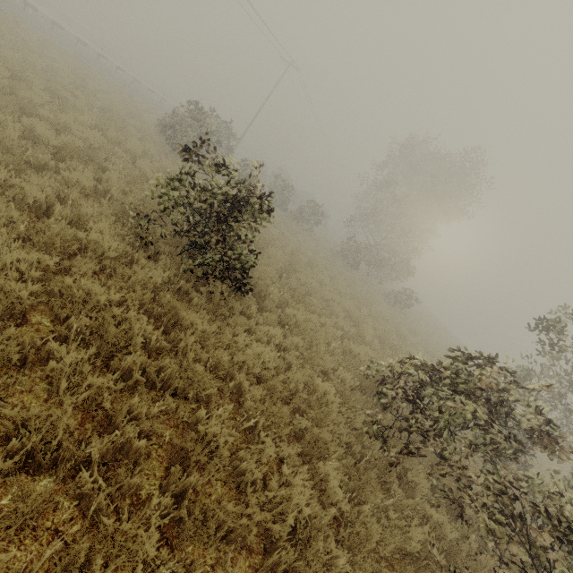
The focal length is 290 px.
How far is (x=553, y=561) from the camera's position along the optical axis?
4152 millimetres

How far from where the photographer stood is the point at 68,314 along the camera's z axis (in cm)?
383

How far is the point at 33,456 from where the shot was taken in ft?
8.16

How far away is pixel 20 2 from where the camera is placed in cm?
2417

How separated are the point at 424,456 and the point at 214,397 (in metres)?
3.75

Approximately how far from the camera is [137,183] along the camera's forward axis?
8.50 metres

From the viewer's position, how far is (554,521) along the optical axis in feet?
14.1

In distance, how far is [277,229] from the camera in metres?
17.1

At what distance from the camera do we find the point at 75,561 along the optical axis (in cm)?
207

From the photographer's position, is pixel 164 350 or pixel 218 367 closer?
pixel 164 350

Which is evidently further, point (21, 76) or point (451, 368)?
point (21, 76)

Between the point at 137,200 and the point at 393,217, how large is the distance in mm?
26077

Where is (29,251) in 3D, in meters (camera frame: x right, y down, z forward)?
(-3.63, -0.50, 4.06)

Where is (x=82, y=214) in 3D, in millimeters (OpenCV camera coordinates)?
(-3771, -1334, 5305)

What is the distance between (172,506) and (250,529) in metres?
0.85

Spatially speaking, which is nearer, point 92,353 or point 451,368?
point 92,353

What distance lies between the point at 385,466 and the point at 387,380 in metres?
1.96

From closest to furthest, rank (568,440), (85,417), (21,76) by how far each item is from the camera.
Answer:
(85,417) < (568,440) < (21,76)

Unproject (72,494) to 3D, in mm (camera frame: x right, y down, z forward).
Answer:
(-1713, 1663, 2289)

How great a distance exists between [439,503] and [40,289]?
759 centimetres

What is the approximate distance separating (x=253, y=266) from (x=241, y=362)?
2.10 m

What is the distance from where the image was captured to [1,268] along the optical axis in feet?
11.3

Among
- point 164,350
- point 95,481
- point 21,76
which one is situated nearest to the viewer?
point 95,481
